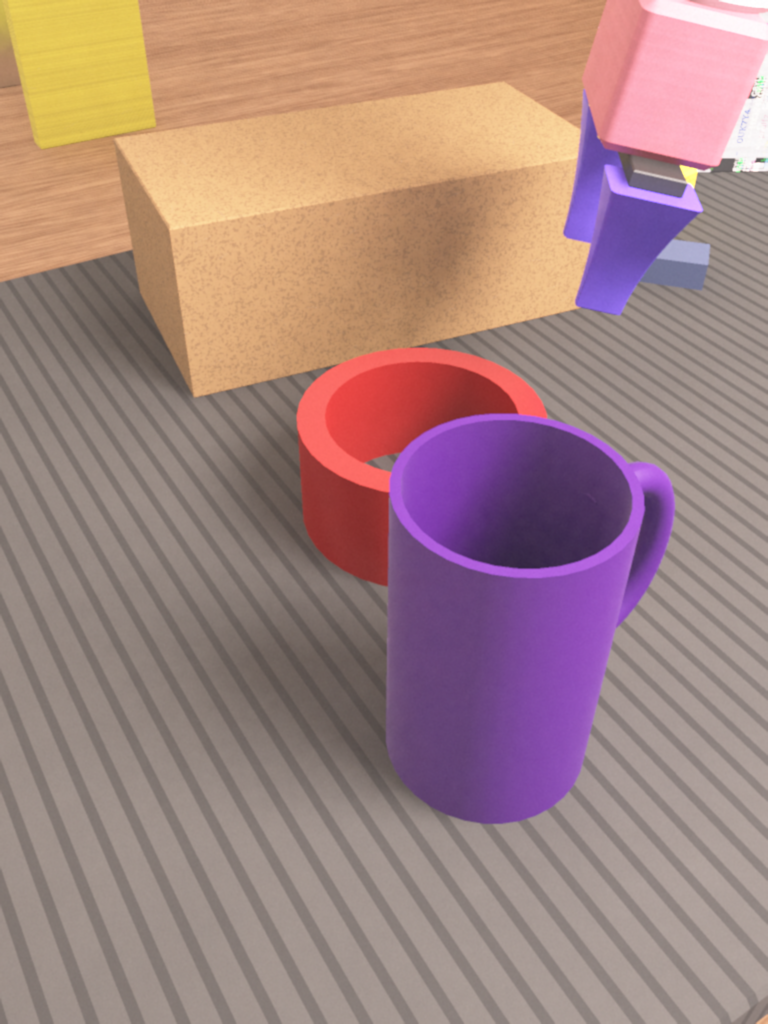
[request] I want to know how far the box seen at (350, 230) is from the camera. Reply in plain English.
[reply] By my estimate, the box seen at (350, 230) is 0.451 metres from the camera.
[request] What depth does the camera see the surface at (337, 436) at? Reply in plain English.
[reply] In this image, the depth of the surface at (337, 436) is roughly 0.410 metres.
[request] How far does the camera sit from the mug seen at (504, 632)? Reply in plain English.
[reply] The camera is separated from the mug seen at (504, 632) by 0.244 metres.
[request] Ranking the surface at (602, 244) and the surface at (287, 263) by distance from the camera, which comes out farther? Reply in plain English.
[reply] Between the surface at (602, 244) and the surface at (287, 263), the more distant from the lens is the surface at (287, 263).
